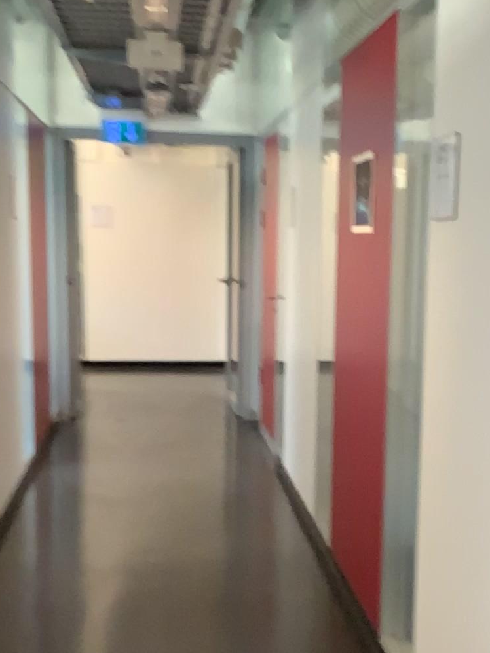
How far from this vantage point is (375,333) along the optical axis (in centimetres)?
370

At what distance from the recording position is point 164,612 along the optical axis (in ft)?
13.0

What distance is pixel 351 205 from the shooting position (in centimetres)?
412

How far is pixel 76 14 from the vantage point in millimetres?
4409

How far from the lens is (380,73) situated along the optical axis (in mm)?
3740

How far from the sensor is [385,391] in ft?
11.3

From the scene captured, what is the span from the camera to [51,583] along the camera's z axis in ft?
14.0

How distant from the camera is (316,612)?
3960 millimetres

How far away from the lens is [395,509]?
3.21 m
